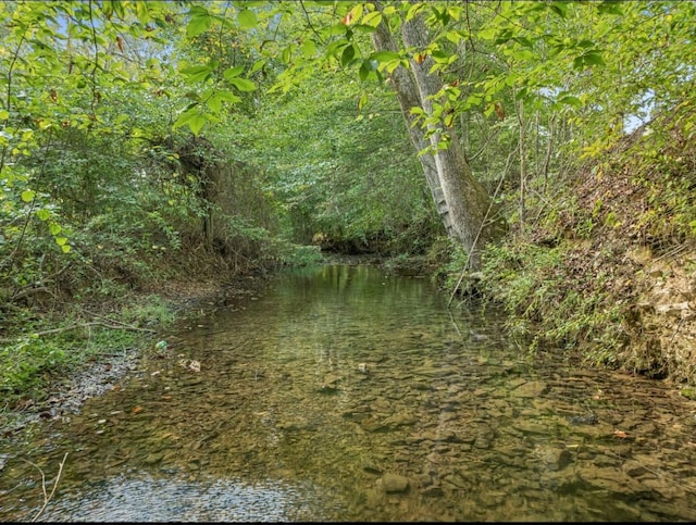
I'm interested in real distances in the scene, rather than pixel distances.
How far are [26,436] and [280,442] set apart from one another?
202cm

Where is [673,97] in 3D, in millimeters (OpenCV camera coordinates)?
(3357, -1704, 4258)

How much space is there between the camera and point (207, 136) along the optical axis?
34.2 ft

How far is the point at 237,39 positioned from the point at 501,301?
34.5 feet

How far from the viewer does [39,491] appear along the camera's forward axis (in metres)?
2.56

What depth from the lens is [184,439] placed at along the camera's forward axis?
10.4ft

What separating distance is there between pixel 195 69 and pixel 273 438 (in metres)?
2.59

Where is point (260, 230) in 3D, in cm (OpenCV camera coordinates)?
(-273, -98, 1288)

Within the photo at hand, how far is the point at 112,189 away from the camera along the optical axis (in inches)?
289

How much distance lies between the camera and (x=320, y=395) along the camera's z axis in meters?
4.05

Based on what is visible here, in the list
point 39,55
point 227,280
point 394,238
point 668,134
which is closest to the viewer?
point 39,55

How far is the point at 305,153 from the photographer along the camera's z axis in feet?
40.8

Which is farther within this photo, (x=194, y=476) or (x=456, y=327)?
(x=456, y=327)

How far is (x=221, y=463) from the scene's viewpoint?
2.84 m

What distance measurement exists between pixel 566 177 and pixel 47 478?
7839mm

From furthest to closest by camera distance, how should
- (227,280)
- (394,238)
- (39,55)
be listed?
(394,238)
(227,280)
(39,55)

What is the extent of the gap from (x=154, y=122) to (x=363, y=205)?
8955 millimetres

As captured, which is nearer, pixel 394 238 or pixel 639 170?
pixel 639 170

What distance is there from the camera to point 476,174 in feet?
39.3

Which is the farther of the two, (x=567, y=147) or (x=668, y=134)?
(x=567, y=147)

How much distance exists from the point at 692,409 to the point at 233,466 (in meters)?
3.66

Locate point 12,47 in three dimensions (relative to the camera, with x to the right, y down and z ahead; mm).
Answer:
(-4724, -3032, 5816)

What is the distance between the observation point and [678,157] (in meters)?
4.57
